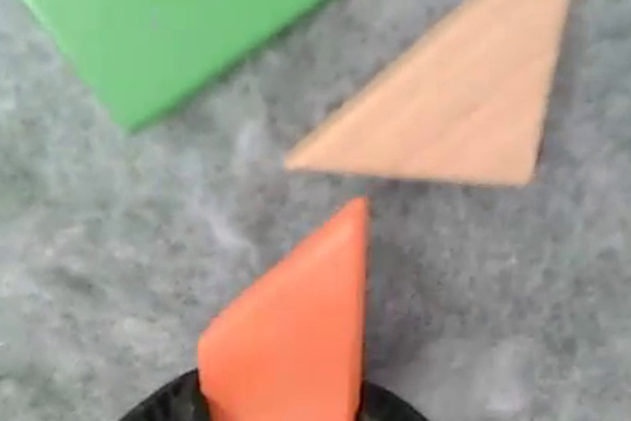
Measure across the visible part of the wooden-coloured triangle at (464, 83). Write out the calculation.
Real span ≈ 2.7 cm
Opposite edges: (423, 36), (536, 166)
Span in the image = √((536 - 423)² + (166 - 36)²) = 172 px
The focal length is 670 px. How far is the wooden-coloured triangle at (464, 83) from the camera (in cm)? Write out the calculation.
Distance from the camera = focal length · real span / span in the image = 670 · 2.7 / 172 = 10.5 cm
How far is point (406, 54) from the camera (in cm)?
10.3
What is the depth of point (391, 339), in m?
0.13
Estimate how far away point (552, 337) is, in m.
0.12
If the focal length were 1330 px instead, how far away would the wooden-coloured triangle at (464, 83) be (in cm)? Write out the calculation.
Distance from the camera = focal length · real span / span in the image = 1330 · 2.7 / 172 = 20.9 cm
